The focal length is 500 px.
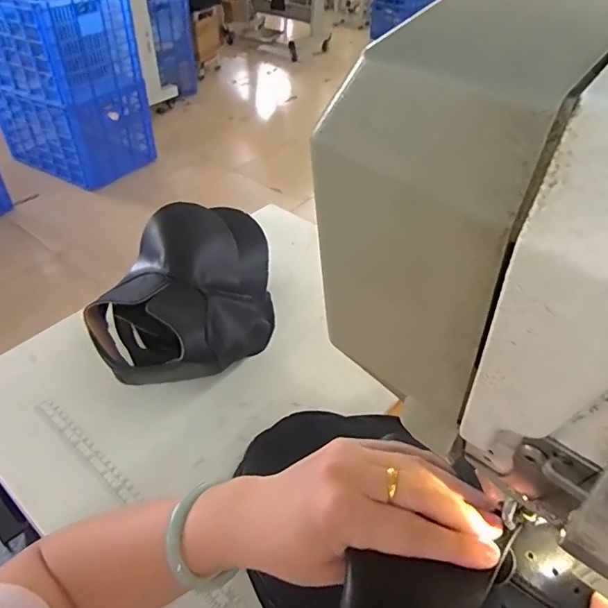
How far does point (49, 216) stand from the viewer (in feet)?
6.854

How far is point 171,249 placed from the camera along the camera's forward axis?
0.553 m

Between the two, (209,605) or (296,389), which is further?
(296,389)

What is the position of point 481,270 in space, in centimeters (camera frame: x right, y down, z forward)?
(4.3, -0.8, 12.0)

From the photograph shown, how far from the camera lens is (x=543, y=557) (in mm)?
251

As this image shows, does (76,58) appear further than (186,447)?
Yes

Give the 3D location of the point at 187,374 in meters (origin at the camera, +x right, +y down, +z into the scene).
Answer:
(-0.117, 0.071, 0.503)

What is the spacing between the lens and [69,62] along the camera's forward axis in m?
2.078

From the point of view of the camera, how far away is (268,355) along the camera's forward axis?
59.6 centimetres

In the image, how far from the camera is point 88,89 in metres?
2.201

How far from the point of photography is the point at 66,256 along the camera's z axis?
198.0cm

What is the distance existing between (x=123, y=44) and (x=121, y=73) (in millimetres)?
127

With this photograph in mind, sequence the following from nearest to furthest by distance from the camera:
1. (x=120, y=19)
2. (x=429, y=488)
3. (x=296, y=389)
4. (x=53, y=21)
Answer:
1. (x=429, y=488)
2. (x=296, y=389)
3. (x=53, y=21)
4. (x=120, y=19)

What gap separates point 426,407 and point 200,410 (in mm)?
401

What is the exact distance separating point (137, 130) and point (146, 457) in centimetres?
237.5

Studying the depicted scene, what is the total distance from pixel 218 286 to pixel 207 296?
0.60 inches

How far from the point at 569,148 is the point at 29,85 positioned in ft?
8.789

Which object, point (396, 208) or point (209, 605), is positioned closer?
point (396, 208)

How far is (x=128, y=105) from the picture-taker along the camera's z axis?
2.455 meters

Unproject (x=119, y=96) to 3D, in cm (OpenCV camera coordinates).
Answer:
(-89.2, -100.3, 240.5)

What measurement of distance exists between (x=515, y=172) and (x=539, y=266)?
21mm

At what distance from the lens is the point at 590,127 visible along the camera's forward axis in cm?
9.1

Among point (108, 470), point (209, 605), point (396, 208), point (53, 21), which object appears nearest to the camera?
point (396, 208)
